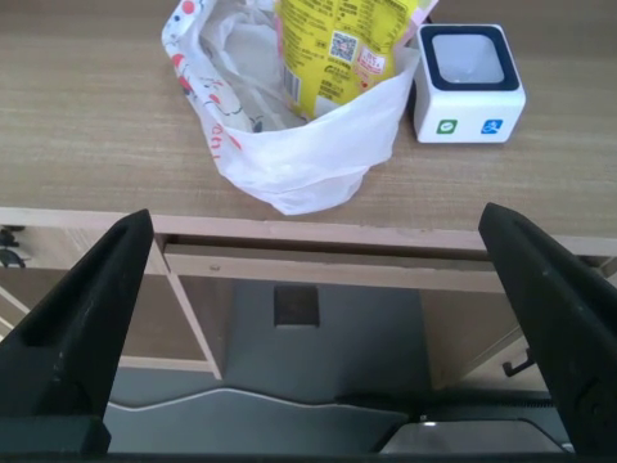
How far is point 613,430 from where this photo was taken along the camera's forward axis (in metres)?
0.079

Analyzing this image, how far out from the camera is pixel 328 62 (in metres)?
0.390

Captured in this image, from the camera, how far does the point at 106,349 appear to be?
0.090 m

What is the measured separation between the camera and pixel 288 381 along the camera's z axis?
1006mm

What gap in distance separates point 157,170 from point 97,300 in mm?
340

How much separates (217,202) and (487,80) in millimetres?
288

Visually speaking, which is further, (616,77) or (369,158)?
(616,77)

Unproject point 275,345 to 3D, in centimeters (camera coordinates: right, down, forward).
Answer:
(-8.4, 28.9, 105.0)

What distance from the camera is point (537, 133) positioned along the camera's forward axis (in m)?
0.478

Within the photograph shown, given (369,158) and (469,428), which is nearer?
(369,158)

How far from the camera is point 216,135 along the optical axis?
0.347m

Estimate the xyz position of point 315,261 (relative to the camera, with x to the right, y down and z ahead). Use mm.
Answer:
(7, 35, 473)

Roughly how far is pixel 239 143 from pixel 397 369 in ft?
2.887

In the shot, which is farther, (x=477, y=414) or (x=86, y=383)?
(x=477, y=414)

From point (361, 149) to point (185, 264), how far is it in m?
0.252

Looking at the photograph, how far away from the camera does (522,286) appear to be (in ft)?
0.360

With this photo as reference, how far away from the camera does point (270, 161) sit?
32.1 centimetres

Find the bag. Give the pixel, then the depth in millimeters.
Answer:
[301,142], 312 millimeters

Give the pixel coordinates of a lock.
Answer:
(5,245)
